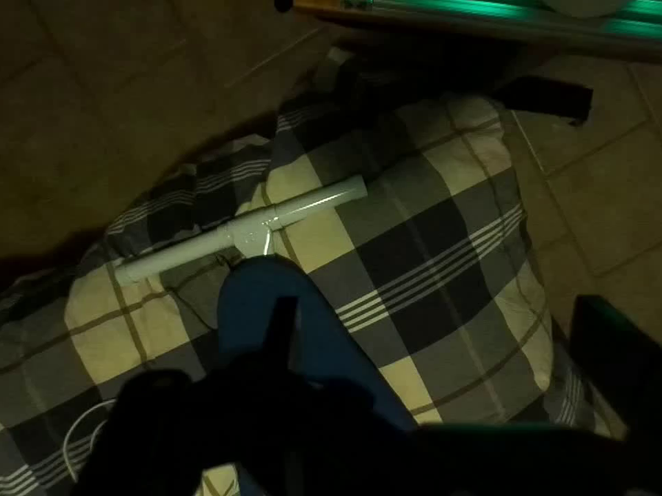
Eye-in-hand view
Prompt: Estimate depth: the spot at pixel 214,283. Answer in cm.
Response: That's 66 centimeters.

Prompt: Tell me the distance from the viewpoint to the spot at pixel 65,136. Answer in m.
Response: Around 1.28 meters.

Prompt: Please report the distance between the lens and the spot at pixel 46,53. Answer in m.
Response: The camera is 1.25 meters from the spot at pixel 46,53.

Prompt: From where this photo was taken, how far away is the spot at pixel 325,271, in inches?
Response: The camera is 26 inches from the spot at pixel 325,271.

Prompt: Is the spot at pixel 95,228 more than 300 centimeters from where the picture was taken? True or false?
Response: false

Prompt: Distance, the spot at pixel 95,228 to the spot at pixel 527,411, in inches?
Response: It's about 44 inches.

